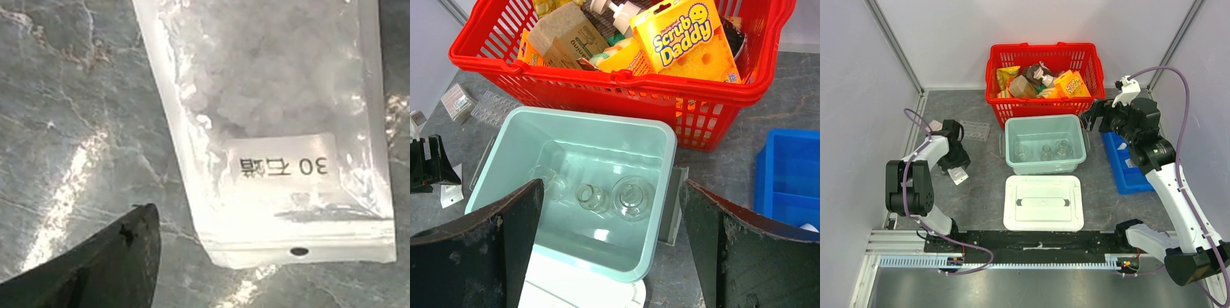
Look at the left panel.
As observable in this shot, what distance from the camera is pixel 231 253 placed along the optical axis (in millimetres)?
191

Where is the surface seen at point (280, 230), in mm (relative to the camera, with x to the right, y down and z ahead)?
(24, 24, 180)

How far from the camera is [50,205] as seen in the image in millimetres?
196

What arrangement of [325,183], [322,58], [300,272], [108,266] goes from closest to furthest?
[108,266] → [322,58] → [325,183] → [300,272]

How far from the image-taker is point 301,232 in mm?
179

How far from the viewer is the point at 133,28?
6.00 inches

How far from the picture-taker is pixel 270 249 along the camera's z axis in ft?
0.609

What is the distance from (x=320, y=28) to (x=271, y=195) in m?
0.054

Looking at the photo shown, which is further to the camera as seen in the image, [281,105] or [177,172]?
[177,172]

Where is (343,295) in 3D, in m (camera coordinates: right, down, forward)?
(0.046, 0.047, 0.191)

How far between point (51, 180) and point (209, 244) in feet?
0.172

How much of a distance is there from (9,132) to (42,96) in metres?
0.018

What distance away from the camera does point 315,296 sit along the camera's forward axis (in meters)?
0.195

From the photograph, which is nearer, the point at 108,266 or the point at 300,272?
the point at 108,266

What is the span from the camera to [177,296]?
8.23 inches

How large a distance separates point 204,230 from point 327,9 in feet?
0.271

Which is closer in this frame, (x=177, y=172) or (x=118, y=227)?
(x=118, y=227)

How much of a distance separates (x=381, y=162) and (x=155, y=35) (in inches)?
2.72

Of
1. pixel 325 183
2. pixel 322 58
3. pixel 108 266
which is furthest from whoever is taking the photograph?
pixel 325 183

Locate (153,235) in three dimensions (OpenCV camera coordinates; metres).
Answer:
(-0.012, 0.020, 0.148)

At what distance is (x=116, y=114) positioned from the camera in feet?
0.556

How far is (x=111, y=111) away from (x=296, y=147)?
0.053 metres

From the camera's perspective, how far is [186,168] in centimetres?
17.5
